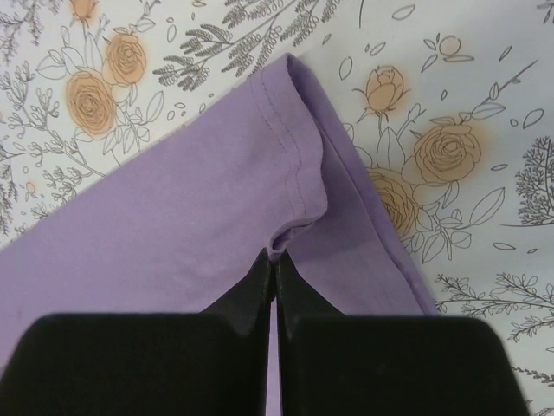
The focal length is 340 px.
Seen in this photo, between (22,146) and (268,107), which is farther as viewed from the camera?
(22,146)

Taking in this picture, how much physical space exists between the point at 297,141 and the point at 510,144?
0.09 metres

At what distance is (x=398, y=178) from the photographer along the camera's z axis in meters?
0.16

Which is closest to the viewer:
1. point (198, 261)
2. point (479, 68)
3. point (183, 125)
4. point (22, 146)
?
point (479, 68)

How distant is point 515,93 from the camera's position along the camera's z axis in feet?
0.44

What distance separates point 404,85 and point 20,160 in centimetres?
26.6

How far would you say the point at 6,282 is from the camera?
30.0cm

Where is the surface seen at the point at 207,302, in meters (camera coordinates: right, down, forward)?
(-0.047, 0.061, 0.227)

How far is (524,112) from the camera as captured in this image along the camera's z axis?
136 millimetres

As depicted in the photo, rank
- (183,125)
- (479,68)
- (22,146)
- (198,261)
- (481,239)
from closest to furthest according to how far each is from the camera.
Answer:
(479,68) < (481,239) < (183,125) < (198,261) < (22,146)

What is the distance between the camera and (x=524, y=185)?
14.4cm

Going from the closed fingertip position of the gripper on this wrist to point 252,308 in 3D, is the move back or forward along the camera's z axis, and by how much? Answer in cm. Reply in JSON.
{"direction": "back", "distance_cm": 6.7}

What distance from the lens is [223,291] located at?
0.22 meters

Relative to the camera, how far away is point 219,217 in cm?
19.8

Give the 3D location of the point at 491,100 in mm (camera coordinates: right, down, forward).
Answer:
(88, -46, 138)

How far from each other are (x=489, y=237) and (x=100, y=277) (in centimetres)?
25.3

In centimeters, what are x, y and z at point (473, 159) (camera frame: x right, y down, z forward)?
(8.6, -2.3, 14.7)

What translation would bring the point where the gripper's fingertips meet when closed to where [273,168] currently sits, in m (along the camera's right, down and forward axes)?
(-0.001, -0.041, 0.027)

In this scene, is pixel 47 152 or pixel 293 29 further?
pixel 47 152

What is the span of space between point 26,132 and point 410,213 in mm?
258

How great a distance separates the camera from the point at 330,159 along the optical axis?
0.17m

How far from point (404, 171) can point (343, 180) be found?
29 mm

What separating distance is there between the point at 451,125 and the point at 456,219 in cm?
4.4

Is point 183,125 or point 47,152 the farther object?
point 47,152

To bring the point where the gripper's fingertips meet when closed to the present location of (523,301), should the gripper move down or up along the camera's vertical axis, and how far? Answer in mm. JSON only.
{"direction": "down", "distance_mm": 23}

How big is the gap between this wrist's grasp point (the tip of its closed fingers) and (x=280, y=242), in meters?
0.02

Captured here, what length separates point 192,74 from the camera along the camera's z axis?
0.589ft
